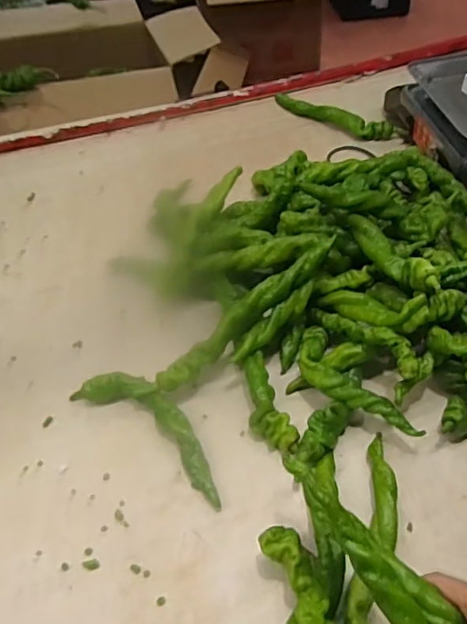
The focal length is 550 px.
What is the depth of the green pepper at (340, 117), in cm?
105.6
